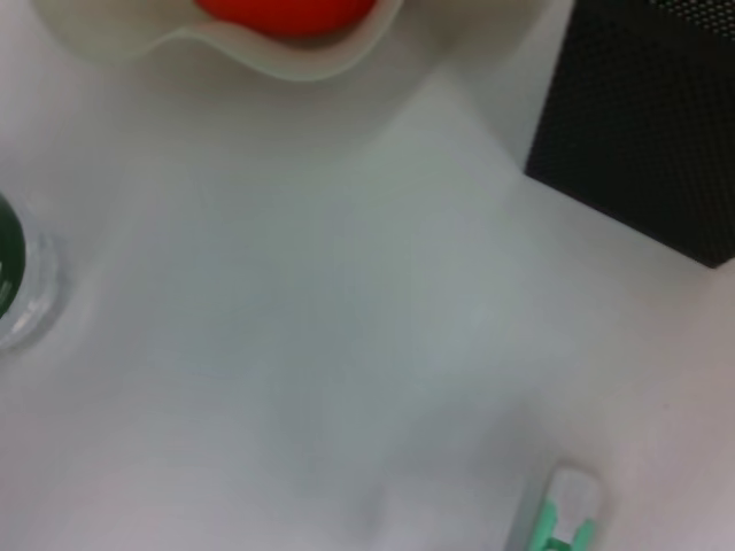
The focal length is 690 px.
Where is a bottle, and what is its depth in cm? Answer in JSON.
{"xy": [29, 264], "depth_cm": 23.1}
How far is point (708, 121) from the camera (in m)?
0.163
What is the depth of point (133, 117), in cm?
26.9
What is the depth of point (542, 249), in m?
0.241
